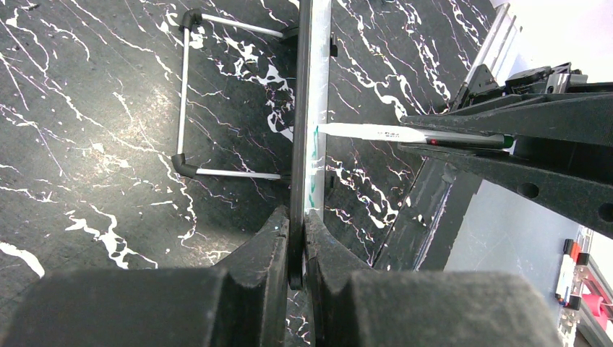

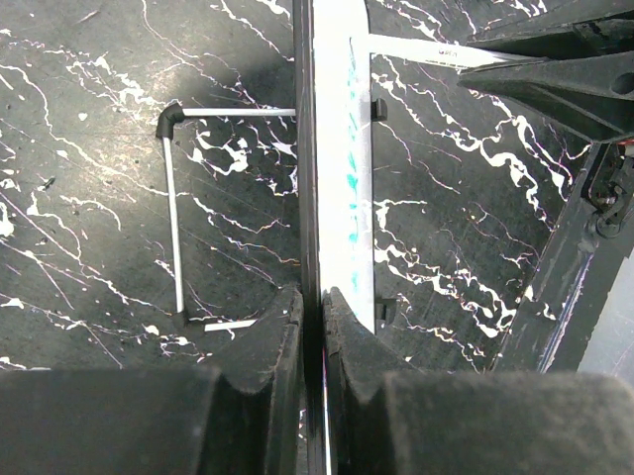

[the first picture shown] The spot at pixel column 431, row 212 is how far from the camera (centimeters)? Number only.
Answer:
45.4
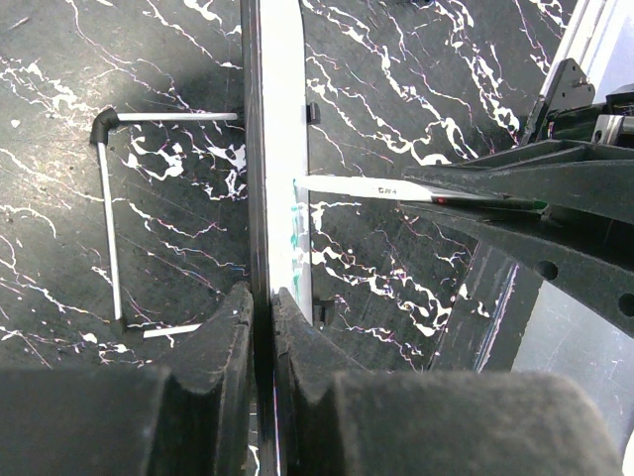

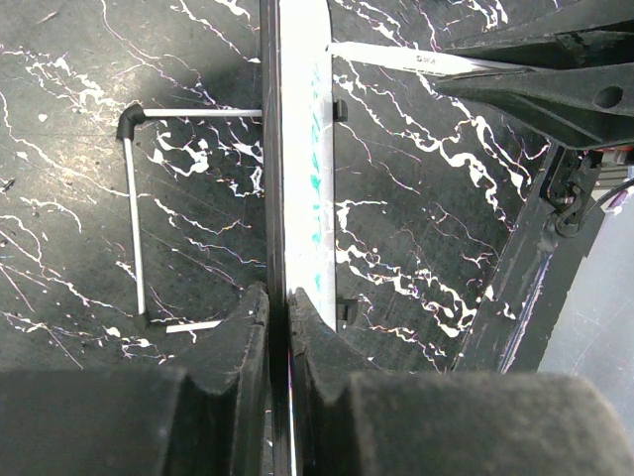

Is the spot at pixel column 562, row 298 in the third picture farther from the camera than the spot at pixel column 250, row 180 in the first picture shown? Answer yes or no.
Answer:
Yes
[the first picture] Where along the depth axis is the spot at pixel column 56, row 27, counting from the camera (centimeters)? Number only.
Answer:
24.1
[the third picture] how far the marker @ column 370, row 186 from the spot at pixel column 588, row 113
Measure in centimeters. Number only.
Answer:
39.9
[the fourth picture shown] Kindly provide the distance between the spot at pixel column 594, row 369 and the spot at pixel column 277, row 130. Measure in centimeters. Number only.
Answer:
59.2
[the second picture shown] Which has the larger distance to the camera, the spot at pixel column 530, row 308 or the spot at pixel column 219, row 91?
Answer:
spot at pixel column 530, row 308
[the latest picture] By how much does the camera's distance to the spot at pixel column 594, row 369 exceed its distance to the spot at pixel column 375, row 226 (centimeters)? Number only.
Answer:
17.4
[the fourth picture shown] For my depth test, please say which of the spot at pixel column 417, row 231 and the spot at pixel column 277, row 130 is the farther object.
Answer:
spot at pixel column 417, row 231
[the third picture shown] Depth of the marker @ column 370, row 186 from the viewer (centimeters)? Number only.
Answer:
21.8
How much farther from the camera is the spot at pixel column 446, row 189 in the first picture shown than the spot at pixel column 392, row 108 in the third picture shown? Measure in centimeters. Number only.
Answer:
6.5
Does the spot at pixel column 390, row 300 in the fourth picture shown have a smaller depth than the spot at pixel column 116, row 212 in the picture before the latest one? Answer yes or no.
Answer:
No
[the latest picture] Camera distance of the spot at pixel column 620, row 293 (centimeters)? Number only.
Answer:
58.0
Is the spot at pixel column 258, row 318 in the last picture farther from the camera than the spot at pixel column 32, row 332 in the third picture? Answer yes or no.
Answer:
No
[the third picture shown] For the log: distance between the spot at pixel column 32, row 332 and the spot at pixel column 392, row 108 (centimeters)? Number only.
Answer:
34.8
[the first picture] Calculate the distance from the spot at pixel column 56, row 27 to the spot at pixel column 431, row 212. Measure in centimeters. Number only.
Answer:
46.9
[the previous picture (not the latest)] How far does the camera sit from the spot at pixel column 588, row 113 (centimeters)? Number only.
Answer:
49.5
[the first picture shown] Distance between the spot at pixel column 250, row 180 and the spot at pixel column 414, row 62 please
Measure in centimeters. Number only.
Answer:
32.0
